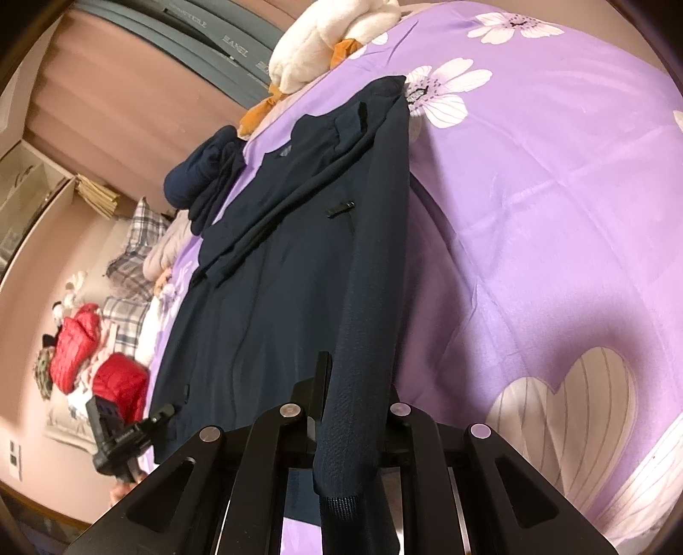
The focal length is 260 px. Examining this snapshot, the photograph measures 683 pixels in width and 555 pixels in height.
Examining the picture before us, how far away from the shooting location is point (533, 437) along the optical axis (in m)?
0.081

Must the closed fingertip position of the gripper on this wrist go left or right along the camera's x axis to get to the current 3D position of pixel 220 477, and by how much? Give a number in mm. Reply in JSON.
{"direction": "left", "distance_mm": 36}

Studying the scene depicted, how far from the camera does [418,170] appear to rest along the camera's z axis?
0.693 feet

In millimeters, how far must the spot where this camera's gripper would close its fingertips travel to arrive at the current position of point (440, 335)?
55

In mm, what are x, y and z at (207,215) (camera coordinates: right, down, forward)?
(-420, -221, 709)

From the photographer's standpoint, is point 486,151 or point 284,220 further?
point 284,220

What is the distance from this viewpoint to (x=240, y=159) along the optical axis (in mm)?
641

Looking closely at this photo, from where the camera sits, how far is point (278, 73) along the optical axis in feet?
1.884

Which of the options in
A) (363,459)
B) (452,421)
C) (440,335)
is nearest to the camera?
(363,459)

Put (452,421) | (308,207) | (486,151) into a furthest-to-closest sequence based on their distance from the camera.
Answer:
(308,207) → (486,151) → (452,421)

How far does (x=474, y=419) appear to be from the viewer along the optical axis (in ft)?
0.345

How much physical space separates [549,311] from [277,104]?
2.829ft

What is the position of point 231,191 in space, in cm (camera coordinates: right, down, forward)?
(-32.5, -27.7, 67.4)

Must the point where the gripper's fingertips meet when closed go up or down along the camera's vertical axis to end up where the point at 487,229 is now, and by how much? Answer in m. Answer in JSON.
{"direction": "up", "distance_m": 0.074}

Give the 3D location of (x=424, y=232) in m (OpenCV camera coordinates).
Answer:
(0.057, -0.038, 0.175)

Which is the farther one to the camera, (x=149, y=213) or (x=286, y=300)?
(x=149, y=213)

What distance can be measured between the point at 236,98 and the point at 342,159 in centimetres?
127.2

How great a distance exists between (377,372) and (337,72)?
68.7 cm

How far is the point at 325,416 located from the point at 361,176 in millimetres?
237

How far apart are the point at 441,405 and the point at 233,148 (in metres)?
0.829

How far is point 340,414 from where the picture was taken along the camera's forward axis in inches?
2.89

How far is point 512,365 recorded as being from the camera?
105 mm

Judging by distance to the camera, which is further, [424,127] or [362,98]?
[362,98]

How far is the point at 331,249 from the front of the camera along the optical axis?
0.227m

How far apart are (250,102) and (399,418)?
152.5 centimetres

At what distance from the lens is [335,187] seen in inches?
10.93

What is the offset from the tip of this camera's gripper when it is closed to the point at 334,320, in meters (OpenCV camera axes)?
(-0.007, -0.011, 0.062)
